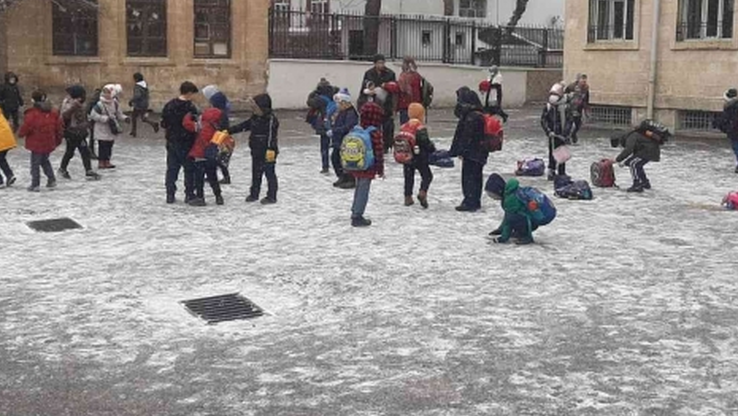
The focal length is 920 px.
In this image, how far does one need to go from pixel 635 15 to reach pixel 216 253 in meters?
17.8

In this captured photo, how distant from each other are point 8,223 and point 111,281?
11.0 feet

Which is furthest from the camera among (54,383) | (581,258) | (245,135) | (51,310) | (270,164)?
(245,135)

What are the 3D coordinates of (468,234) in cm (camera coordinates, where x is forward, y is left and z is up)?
(1025, -112, -29)

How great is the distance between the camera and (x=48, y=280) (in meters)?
8.24

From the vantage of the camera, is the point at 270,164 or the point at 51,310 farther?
the point at 270,164

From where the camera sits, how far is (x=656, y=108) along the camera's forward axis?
2365cm

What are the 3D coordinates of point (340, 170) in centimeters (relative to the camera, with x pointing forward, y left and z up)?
(1398, 43, 57)

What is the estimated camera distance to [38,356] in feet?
20.3

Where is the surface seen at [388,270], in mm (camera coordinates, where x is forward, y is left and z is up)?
(8544, -180, -576)

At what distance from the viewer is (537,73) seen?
117 ft

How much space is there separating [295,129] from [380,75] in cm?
769

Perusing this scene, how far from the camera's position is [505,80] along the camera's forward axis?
113 ft

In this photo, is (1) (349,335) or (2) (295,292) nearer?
(1) (349,335)

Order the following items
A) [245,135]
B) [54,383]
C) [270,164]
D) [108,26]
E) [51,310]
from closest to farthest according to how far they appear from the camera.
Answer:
[54,383] < [51,310] < [270,164] < [245,135] < [108,26]

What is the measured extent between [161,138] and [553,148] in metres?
10.5

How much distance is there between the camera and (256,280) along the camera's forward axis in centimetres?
824

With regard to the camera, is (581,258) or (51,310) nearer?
(51,310)

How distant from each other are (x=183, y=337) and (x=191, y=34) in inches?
935

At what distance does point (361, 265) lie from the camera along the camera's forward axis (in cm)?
874

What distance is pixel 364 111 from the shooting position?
37.5 feet

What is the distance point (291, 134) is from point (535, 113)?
11.5 m

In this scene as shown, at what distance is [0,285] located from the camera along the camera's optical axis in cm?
807
